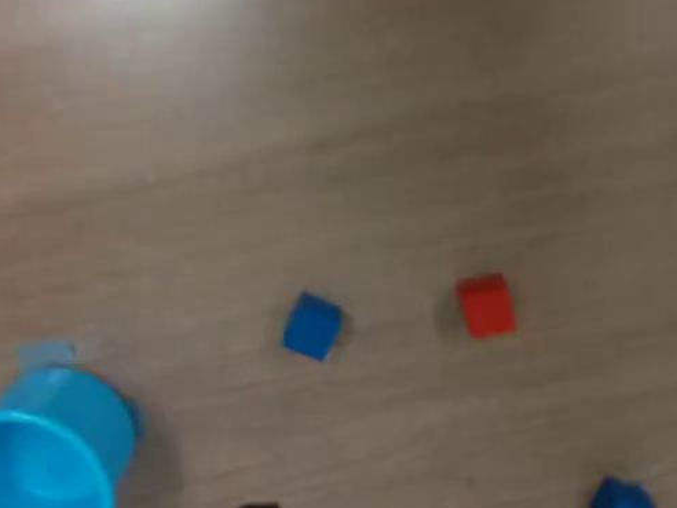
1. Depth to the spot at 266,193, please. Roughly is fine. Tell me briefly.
Somewhere near 46 centimeters.
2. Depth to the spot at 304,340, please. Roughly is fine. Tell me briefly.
Somewhere near 45 centimeters.
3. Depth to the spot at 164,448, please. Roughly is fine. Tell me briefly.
Somewhere near 50 centimeters.
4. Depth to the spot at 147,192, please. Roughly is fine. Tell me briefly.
Somewhere near 46 centimeters.
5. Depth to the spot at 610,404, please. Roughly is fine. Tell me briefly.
Somewhere near 49 centimeters.
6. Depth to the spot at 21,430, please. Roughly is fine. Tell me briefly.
Somewhere near 49 centimeters.
